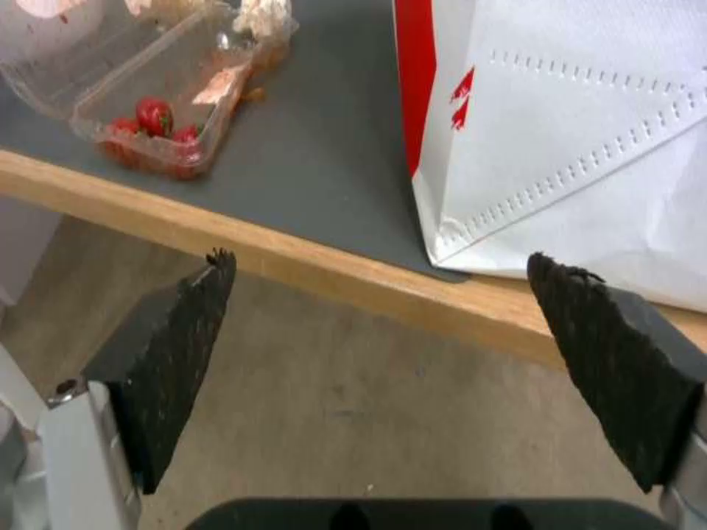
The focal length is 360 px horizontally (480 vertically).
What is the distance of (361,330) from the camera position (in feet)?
3.603

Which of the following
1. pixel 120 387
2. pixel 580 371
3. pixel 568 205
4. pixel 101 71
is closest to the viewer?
pixel 120 387

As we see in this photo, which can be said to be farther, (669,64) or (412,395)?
(412,395)

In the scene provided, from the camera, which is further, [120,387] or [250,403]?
[250,403]

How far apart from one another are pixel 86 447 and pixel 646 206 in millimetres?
225

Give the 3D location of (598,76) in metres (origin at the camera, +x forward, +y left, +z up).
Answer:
(0.153, -0.105, 0.062)

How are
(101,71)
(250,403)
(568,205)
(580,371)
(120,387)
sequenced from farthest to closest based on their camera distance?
(250,403) > (101,71) > (568,205) > (580,371) > (120,387)

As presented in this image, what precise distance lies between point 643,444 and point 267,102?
12.83 inches

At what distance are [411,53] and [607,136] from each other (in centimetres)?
10.6

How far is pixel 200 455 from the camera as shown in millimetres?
880

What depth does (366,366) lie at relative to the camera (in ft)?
3.377

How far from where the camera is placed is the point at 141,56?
13.25 inches

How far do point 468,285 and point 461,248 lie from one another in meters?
0.020

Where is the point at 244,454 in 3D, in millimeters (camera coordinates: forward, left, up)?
(885, 274, -349)

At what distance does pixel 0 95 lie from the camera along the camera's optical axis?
321 mm

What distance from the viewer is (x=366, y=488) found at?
2.814 feet

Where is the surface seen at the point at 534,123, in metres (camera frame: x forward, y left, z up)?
(0.171, -0.086, 0.052)

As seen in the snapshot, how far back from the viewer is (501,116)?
0.572 ft

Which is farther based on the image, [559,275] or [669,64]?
[669,64]

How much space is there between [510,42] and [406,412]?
0.887 metres

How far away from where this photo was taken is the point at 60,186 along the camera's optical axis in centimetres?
26.9

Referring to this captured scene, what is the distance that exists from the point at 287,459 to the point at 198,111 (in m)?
0.744

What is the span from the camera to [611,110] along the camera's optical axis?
157 mm
